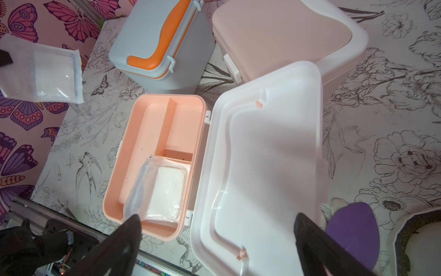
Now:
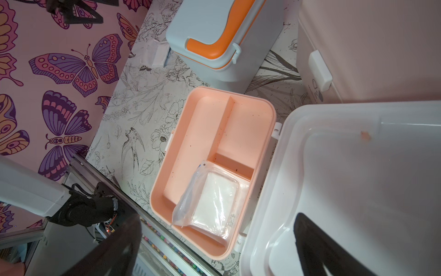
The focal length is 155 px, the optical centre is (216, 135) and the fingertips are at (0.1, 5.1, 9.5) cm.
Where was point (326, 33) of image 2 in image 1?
[228, 40]
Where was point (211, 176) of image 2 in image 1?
[162, 170]
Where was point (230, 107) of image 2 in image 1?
[173, 108]
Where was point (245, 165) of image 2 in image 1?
[190, 153]
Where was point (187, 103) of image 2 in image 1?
[133, 111]
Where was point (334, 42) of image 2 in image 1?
[234, 46]
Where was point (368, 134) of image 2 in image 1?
[259, 102]
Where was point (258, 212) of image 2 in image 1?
[201, 186]
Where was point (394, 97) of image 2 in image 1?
[270, 70]
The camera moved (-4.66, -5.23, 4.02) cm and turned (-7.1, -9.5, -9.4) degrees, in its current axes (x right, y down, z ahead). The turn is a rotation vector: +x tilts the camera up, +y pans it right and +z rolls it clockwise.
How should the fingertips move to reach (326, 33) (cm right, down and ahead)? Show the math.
Same point in image 1: (228, 40)
Lens distortion: small
Without the rotation = (228, 40) rotated by (7.1, 9.5, 9.4) degrees = (276, 13)
Parallax in x = 276 - 326 = -50 px
Pixels from centre = 276 - 216 = 60 px
Depth = (focal length · move right - pixels from centre · move ahead) / parallax = (155 · (-4.66) - 60 · 4.02) / (-50) = (-722.3 - 241.2) / (-50) = -963.5 / (-50) = 19.3 cm
Right of the camera ≈ 13.7 cm
Down from the camera ≈ -11.8 cm
Offset = (right, down, depth) - fingertips = (13.7, -11.8, 19.3) - (0.1, 5.1, 9.5) = (13.6, -16.9, 9.8) cm
If I closed now, would that point be between the fingertips? no
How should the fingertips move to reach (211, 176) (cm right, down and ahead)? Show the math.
Same point in image 1: (162, 170)
Lens distortion: small
Without the rotation = (162, 170) rotated by (7.1, 9.5, 9.4) degrees = (187, 143)
Parallax in y = 143 - 176 = -33 px
Pixels from centre = 143 - 135 = 8 px
Depth = (focal length · move down - pixels from centre · move ahead) / parallax = (155 · (-5.23) - 8 · 4.02) / (-33) = (-810.65 - 32.16) / (-33) = -842.81 / (-33) = 25.5 cm
Right of the camera ≈ -0.7 cm
Down from the camera ≈ 6.3 cm
Offset = (right, down, depth) - fingertips = (-0.7, 6.3, 25.5) - (0.1, 5.1, 9.5) = (-0.8, 1.2, 16.0) cm
If I closed now, would that point be between the fingertips? no
